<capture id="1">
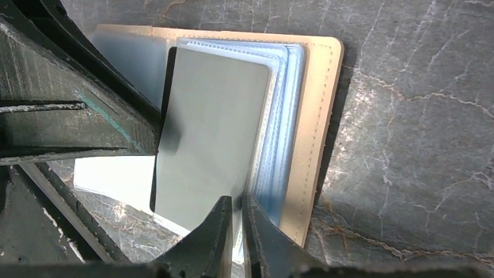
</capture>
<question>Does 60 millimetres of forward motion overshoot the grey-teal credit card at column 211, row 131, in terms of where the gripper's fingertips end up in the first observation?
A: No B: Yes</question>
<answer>B</answer>
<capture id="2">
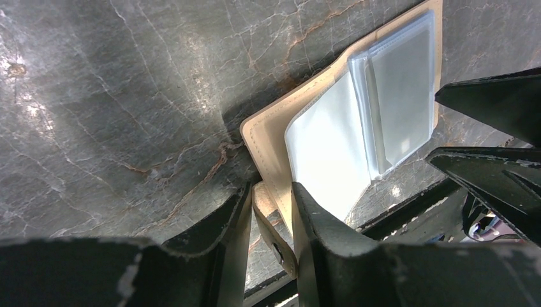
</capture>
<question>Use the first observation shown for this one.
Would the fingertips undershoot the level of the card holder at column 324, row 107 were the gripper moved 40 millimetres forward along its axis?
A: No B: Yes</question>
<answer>A</answer>
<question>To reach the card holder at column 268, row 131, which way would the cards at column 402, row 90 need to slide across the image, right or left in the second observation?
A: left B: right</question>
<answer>A</answer>
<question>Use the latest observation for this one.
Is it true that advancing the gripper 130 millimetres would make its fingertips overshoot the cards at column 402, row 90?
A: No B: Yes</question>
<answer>B</answer>
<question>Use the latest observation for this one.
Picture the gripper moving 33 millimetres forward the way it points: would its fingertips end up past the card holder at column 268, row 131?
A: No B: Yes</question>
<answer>B</answer>
